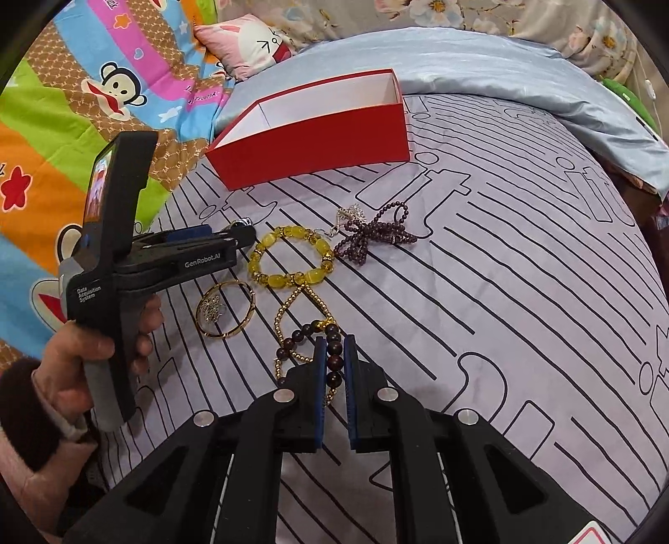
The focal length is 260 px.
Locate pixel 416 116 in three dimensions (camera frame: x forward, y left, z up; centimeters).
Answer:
(29.6, -11.2, 23.0)

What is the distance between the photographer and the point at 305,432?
6.3 centimetres

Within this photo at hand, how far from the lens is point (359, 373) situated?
3.43 inches

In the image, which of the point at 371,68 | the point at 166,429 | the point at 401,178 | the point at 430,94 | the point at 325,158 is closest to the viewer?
the point at 166,429

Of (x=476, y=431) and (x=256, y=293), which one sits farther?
(x=256, y=293)

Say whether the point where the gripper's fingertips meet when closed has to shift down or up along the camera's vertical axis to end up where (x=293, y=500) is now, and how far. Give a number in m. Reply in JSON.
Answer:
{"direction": "down", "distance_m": 0.093}

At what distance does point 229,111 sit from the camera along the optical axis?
0.45 m

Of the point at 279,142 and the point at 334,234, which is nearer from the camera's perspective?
the point at 334,234

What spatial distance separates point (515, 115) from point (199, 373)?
50.1 centimetres

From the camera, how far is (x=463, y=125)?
259mm

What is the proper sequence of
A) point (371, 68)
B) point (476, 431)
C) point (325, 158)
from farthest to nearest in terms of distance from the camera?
point (371, 68)
point (325, 158)
point (476, 431)

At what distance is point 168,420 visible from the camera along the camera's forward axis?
15.8 centimetres

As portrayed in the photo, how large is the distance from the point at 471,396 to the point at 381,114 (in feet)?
0.77

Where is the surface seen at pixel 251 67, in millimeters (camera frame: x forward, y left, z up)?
(696, 320, 814)

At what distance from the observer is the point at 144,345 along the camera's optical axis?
0.495 ft

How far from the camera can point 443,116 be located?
28.0cm

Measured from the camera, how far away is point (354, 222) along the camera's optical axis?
8.36 inches

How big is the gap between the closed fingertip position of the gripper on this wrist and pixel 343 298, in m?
0.06

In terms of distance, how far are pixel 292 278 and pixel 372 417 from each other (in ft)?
0.47

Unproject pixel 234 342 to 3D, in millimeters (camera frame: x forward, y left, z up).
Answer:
(185, 78, -46)

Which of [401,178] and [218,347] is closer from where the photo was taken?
[218,347]

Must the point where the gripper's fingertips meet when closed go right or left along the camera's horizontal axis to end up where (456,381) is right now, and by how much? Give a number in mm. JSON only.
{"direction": "right", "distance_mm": 68}

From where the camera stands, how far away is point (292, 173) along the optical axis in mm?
274

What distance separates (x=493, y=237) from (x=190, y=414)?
270mm

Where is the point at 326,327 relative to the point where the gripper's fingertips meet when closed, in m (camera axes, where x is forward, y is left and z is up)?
(0.033, 0.007, 0.008)

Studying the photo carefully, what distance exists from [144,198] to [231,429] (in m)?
0.47

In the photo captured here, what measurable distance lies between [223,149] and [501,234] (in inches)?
11.40
